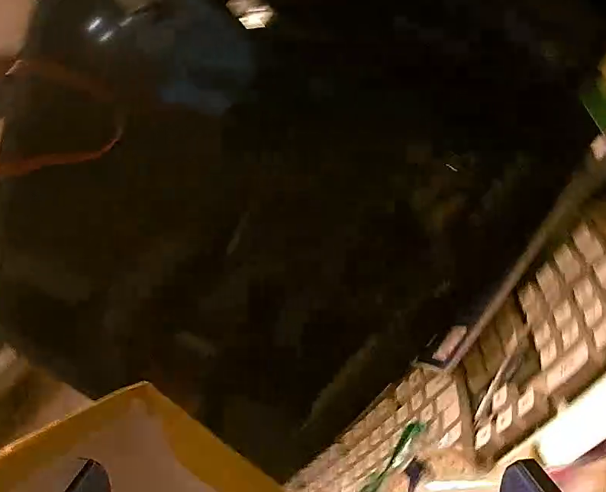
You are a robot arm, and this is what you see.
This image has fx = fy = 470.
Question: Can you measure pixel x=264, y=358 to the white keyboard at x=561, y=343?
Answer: 10.6in

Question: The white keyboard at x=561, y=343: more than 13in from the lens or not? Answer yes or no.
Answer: No

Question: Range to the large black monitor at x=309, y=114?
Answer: 13.3in

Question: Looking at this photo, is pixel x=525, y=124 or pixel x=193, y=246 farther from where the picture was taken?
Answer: Pixel x=193, y=246

